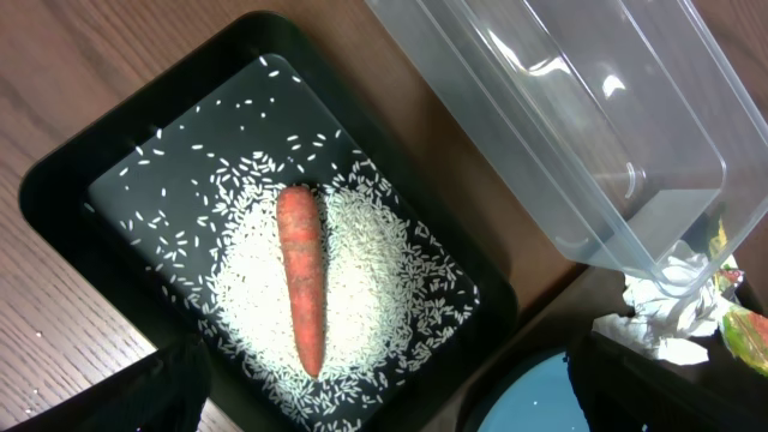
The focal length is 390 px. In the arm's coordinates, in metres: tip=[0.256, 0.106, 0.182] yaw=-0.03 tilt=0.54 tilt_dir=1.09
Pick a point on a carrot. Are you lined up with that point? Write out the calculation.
Carrot: at (297, 209)
Where the gripper would land: (320, 272)
Gap right in the image ≈ -0.016 m
Gap up in the image ≈ 0.042 m
Image right, in the arm's axes = (cos(yaw), sin(yaw)) = (cos(-0.03), sin(-0.03)) = (1.000, -0.030)
Image up, in the arm's axes = (-sin(yaw), cos(yaw)) = (0.030, 1.000)
Move = gap right × image right + gap up × image up = -0.016 × (1.000, -0.030) + 0.042 × (0.030, 1.000) = (-0.015, 0.042) m
New position = tip + move = (0.256, 0.106) + (-0.015, 0.042) = (0.241, 0.148) m
Distance to move = √((-0.015)² + 0.042²) = 0.045 m
Lined up (within 0.02 m)? 0.045 ≥ 0.02, so no
